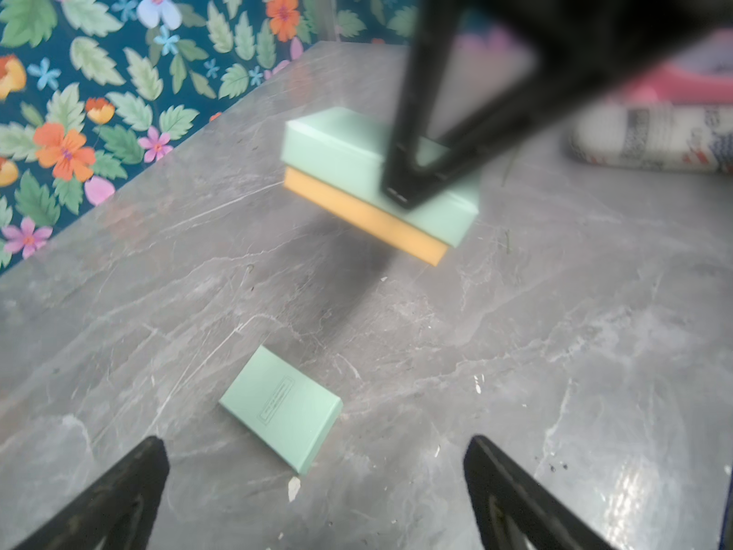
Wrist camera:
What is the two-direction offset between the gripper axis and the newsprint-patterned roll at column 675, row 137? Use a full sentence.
Centering the claw on the newsprint-patterned roll at column 675, row 137 means moving it 31.4 cm right and 6.6 cm up.
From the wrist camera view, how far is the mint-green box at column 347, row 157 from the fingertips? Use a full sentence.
From the fingertips, the distance to the mint-green box at column 347, row 157 comes to 9.9 cm.
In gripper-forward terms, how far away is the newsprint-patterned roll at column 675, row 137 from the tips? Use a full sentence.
Only counting the approach direction, the newsprint-patterned roll at column 675, row 137 is forward of the fingertip plane by 23.4 cm.
